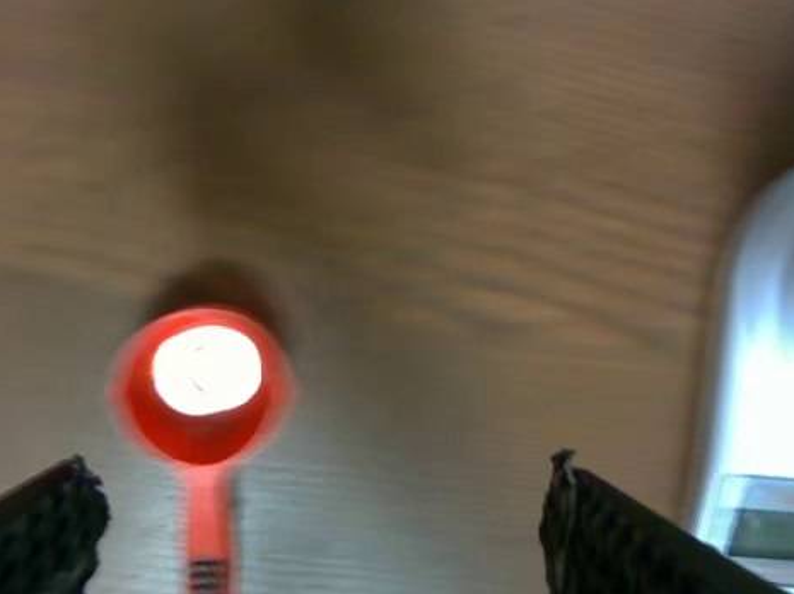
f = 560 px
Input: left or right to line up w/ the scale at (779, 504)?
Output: right
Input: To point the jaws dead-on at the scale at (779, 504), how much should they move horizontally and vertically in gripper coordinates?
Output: right by 206 mm, down by 120 mm
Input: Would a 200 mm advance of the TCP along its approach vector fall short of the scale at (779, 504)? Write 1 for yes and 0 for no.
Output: 0
